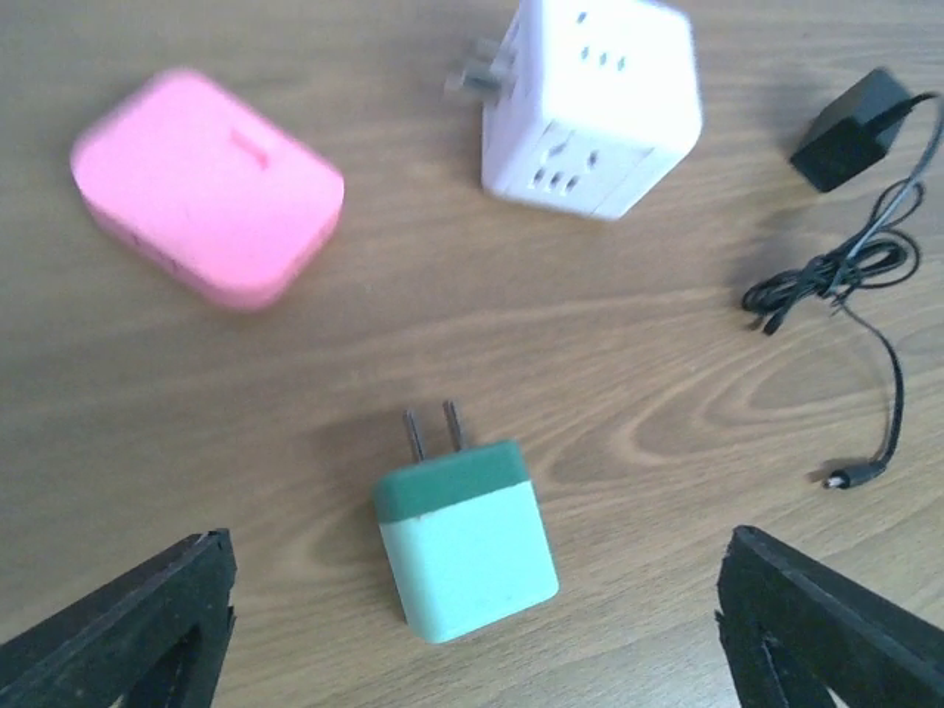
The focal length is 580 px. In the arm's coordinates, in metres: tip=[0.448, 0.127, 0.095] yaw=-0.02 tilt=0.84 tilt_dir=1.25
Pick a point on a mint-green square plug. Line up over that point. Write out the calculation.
Mint-green square plug: pixel (465, 539)
Where the gripper would land: (404, 568)
Offset right in the image ≈ 0.016 m
Offset up in the image ≈ 0.007 m
Image right, in the arm's axes = (cos(yaw), sin(yaw)) = (cos(-0.02), sin(-0.02)) = (1.000, -0.020)
Image up, in the arm's axes = (-sin(yaw), cos(yaw)) = (0.020, 1.000)
Move = offset right × image right + offset up × image up = 0.016 × (1.000, -0.020) + 0.007 × (0.020, 1.000) = (0.016, 0.007) m
New position = tip + move = (0.448, 0.127) + (0.016, 0.007) = (0.464, 0.134) m
Length of the move = √(0.016² + 0.007²) = 0.017 m
Lined up to begin with (within 0.02 m)? 0.017 < 0.02, so yes
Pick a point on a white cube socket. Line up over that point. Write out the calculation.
White cube socket: pixel (590, 103)
Where the gripper would land: (404, 568)
Offset right in the image ≈ 0.047 m
Offset up in the image ≈ 0.131 m
Image right, in the arm's axes = (cos(yaw), sin(yaw)) = (cos(-0.02), sin(-0.02)) = (1.000, -0.020)
Image up, in the arm's axes = (-sin(yaw), cos(yaw)) = (0.020, 1.000)
Move = offset right × image right + offset up × image up = 0.047 × (1.000, -0.020) + 0.131 × (0.020, 1.000) = (0.050, 0.130) m
New position = tip + move = (0.448, 0.127) + (0.050, 0.130) = (0.498, 0.257) m
Length of the move = √(0.050² + 0.130²) = 0.139 m
Lined up to begin with (within 0.02 m)? 0.139 ≥ 0.02, so no
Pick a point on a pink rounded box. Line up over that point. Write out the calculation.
Pink rounded box: pixel (207, 185)
Where the gripper would land: (404, 568)
Offset right in the image ≈ -0.060 m
Offset up in the image ≈ 0.106 m
Image right, in the arm's axes = (cos(yaw), sin(yaw)) = (cos(-0.02), sin(-0.02)) = (1.000, -0.020)
Image up, in the arm's axes = (-sin(yaw), cos(yaw)) = (0.020, 1.000)
Move = offset right × image right + offset up × image up = -0.060 × (1.000, -0.020) + 0.106 × (0.020, 1.000) = (-0.058, 0.107) m
New position = tip + move = (0.448, 0.127) + (-0.058, 0.107) = (0.390, 0.234) m
Length of the move = √((-0.058)² + 0.107²) = 0.122 m
Lined up to begin with (within 0.02 m)? 0.122 ≥ 0.02, so no
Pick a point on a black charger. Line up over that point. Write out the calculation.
Black charger: pixel (863, 126)
Where the gripper would land: (404, 568)
Offset right in the image ≈ 0.198 m
Offset up in the image ≈ 0.181 m
Image right, in the arm's axes = (cos(yaw), sin(yaw)) = (cos(-0.02), sin(-0.02)) = (1.000, -0.020)
Image up, in the arm's axes = (-sin(yaw), cos(yaw)) = (0.020, 1.000)
Move = offset right × image right + offset up × image up = 0.198 × (1.000, -0.020) + 0.181 × (0.020, 1.000) = (0.202, 0.177) m
New position = tip + move = (0.448, 0.127) + (0.202, 0.177) = (0.650, 0.304) m
Length of the move = √(0.202² + 0.177²) = 0.269 m
Lined up to begin with (within 0.02 m)? 0.269 ≥ 0.02, so no
